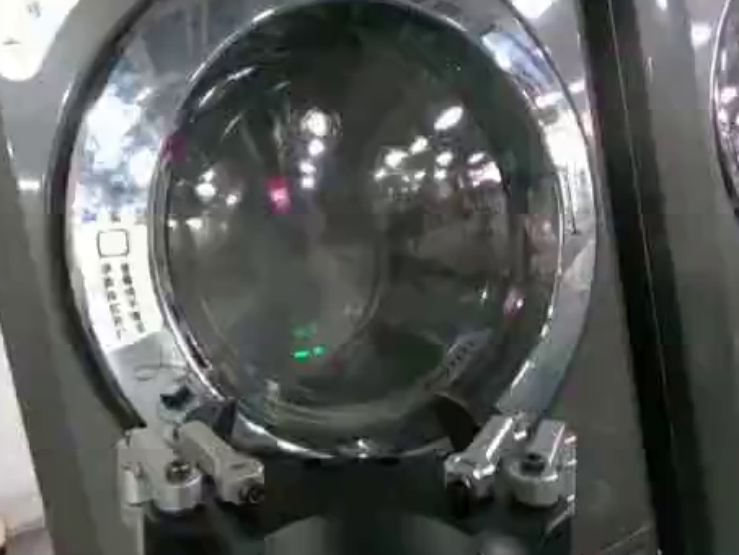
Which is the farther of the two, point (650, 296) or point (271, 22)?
point (650, 296)

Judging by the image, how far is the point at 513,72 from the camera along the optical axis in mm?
584

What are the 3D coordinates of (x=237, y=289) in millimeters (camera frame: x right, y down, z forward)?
(-129, 12, 516)

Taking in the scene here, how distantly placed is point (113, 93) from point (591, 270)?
530mm

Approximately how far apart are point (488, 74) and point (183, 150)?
0.325 meters

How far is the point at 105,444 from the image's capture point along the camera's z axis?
17.31 inches

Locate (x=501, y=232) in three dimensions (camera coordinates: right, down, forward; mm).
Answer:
(148, -51, 628)

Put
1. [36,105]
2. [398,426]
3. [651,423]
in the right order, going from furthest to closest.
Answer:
[651,423]
[398,426]
[36,105]

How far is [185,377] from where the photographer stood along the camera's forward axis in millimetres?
448

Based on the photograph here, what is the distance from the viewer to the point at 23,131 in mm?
417

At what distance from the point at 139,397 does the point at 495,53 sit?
48.4 centimetres

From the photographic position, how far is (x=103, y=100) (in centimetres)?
41.9

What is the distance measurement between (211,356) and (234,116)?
22.9 centimetres

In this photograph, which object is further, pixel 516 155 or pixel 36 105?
pixel 516 155

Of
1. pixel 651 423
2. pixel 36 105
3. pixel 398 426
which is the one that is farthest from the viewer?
pixel 651 423

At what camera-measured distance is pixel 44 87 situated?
16.57 inches

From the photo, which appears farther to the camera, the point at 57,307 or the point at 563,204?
the point at 563,204

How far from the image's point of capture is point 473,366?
61.3cm

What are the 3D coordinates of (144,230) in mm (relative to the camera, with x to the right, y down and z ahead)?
(-185, -38, 427)

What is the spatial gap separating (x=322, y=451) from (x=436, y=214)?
28.0 cm

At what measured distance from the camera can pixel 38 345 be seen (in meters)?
0.429

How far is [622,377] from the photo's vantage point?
2.363 ft

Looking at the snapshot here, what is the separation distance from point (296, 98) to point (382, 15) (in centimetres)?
11.4
